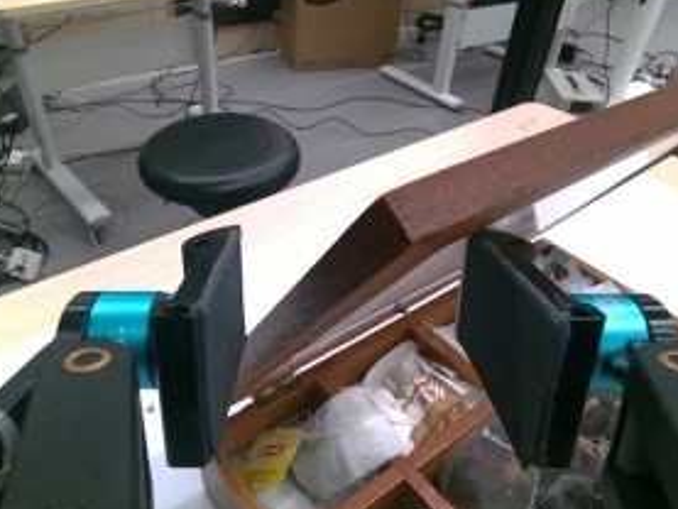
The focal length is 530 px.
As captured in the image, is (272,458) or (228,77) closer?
(272,458)

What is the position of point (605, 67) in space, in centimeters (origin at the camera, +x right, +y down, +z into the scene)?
(135.5, -95.4, 280.1)

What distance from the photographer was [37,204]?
1.605 metres

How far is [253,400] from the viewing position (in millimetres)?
240

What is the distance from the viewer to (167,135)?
3.439ft

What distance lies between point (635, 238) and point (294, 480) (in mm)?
376

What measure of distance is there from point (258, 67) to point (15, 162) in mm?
1319

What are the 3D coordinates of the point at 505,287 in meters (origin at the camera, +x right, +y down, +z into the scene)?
(0.028, 0.006, 0.091)

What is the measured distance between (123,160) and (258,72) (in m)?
0.986

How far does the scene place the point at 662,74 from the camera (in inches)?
105.06

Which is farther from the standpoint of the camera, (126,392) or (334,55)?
(334,55)

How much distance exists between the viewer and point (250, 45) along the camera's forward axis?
271.0 cm

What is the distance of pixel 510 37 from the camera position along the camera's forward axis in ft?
4.590

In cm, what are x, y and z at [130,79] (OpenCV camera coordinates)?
(-96.6, -81.1, 241.5)

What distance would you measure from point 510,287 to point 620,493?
0.107 ft

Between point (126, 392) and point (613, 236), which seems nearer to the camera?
point (126, 392)

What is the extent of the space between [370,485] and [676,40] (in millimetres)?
3650

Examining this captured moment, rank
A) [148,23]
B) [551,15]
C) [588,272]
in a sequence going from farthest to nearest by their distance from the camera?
[148,23]
[551,15]
[588,272]

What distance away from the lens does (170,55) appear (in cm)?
176.2

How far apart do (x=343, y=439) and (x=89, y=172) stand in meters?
1.801

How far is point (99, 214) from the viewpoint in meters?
1.480

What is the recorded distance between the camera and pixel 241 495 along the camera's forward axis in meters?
0.209

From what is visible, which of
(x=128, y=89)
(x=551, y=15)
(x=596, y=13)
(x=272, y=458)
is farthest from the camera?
(x=596, y=13)
